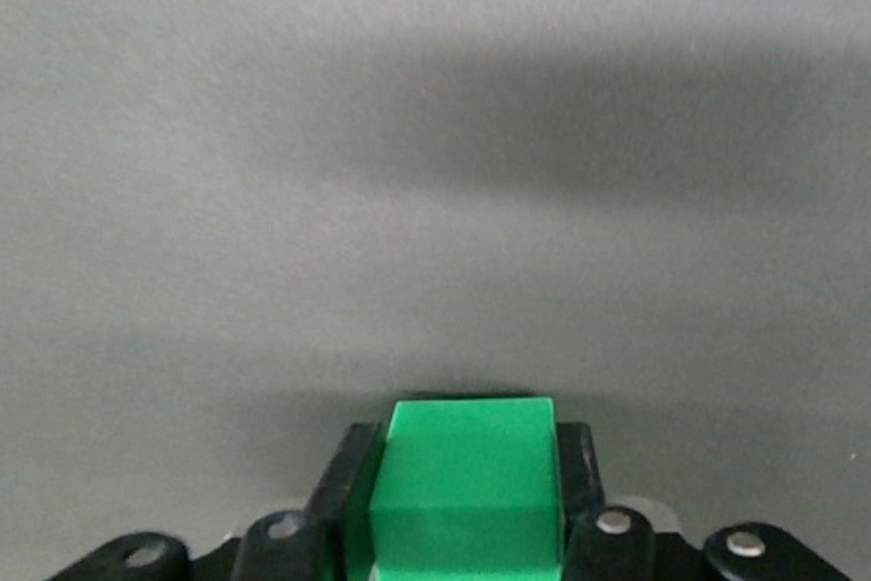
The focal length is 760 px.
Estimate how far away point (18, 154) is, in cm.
15.3
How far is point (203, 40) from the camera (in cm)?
14.6
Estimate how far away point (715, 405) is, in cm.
16.5
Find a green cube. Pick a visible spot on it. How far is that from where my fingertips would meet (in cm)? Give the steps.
Where the fingertips would meet: at (470, 500), depth ~ 16.4 cm
Green cube: at (465, 497), depth ~ 13.0 cm
Ahead = object depth - fingertip depth = 13.0 - 16.4 = -3.4 cm
Right of the fingertips ~ 0.1 cm
Down from the fingertips ~ -1.3 cm
Straight-line distance = sqrt(ahead**2 + right**2 + down**2) = sqrt((-3.4)**2 + 0.1**2 + (-1.3)**2) = 3.6 cm
